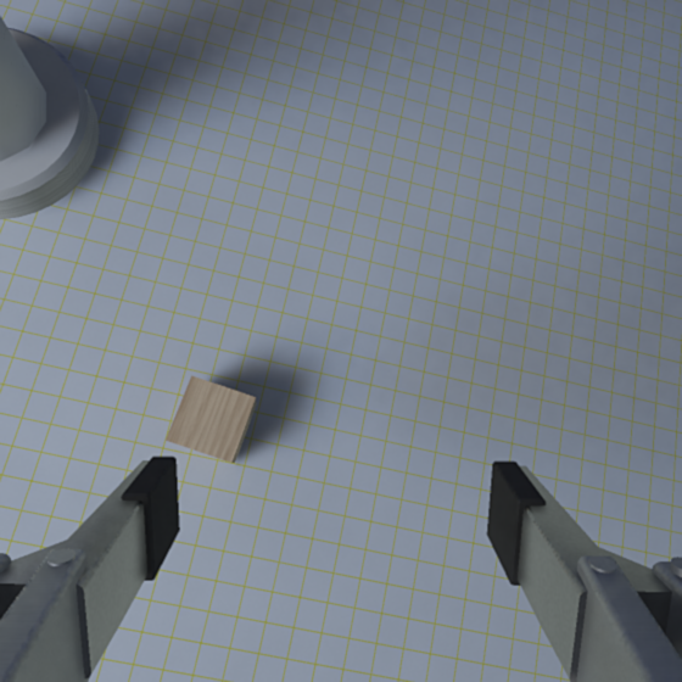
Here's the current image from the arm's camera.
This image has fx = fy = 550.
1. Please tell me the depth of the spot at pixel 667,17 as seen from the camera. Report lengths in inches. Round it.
13in.
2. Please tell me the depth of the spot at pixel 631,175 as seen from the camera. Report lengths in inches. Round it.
12in.
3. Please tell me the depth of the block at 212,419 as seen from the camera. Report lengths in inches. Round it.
9in.
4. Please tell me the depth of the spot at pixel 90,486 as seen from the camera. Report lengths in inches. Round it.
9in.
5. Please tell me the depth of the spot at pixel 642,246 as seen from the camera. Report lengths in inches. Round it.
12in.
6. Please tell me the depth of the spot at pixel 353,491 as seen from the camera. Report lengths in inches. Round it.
10in.
